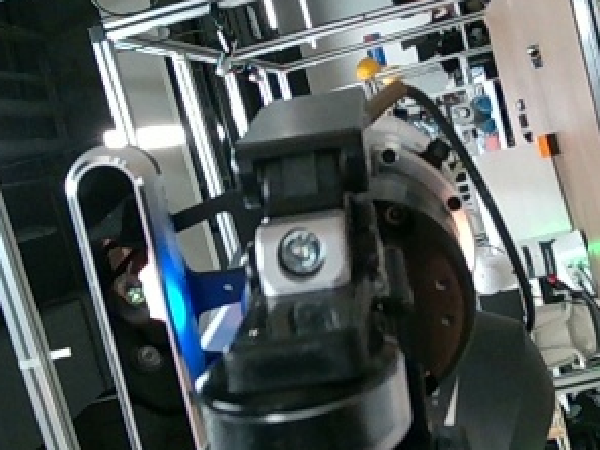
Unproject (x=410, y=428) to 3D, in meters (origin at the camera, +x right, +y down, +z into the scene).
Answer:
(0.021, 0.039, 0.150)

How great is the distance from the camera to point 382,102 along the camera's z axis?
28.1cm

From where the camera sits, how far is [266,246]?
0.164 m

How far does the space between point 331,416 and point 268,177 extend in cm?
5.9

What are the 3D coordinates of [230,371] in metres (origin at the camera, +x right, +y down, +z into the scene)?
(-0.012, 0.026, 0.142)

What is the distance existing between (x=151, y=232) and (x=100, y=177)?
0.085ft

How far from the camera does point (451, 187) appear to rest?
277 millimetres

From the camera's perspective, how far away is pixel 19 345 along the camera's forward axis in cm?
145.1

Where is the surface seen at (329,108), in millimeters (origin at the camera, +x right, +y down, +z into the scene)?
(8, -29, 196)

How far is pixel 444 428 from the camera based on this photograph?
15.3cm

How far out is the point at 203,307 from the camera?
0.282m

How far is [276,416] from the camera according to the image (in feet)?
0.432

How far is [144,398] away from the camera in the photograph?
11.31 inches

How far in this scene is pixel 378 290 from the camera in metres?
0.174
